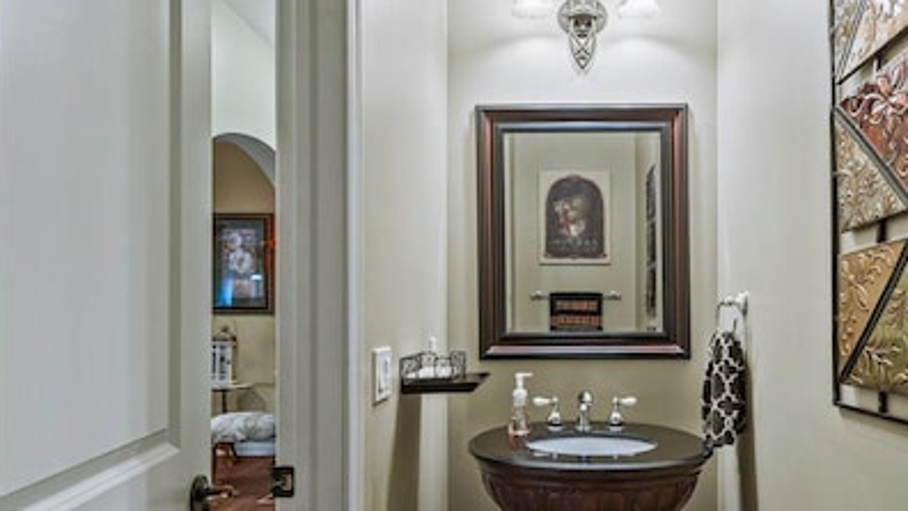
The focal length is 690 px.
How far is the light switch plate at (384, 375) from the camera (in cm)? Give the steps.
Edges: (384, 346), (384, 402)
Physical size ≈ 13.2 cm
Size in the image = 402 - 346 = 56 px
Depth = focal length · physical size / size in the image = 690 · 13.2 / 56 = 162.6 cm
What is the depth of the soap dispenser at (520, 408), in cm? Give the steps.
Edges: (520, 372), (518, 437)
Physical size ≈ 20.5 cm
Size in the image = √((520 - 518)² + (437 - 372)²) = 65 px
Depth = focal length · physical size / size in the image = 690 · 20.5 / 65 = 217.6 cm
